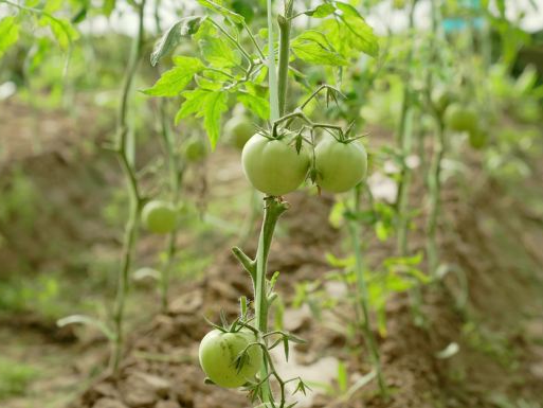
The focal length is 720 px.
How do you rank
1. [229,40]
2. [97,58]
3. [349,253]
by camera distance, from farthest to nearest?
[97,58] → [349,253] → [229,40]

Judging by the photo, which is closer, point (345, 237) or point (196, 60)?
point (196, 60)

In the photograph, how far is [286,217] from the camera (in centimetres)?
323

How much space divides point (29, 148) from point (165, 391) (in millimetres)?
2938

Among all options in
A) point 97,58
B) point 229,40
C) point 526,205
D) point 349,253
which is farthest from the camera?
point 97,58

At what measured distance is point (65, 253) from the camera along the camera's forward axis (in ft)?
13.0

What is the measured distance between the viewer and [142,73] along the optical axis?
533 cm

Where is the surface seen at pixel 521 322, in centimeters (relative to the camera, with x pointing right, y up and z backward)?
(110, -52, -316)

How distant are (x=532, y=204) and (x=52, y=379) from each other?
3.46m

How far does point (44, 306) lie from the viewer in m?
3.29

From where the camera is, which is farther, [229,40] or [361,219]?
[361,219]

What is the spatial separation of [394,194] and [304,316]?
1.10 meters

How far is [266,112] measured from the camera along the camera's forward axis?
4.05ft

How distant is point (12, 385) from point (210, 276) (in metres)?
0.84

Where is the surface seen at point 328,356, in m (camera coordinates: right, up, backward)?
(0.18, -0.48, -2.26)

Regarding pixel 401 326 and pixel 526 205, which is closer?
pixel 401 326

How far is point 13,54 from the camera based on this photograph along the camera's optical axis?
4357mm

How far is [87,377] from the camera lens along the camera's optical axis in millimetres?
2711

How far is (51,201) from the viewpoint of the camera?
4214 millimetres

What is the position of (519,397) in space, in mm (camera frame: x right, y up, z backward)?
(860, -673, -2489)

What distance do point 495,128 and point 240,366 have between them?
15.4 feet

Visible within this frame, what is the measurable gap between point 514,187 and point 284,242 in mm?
2764

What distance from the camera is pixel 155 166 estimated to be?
2.09 m
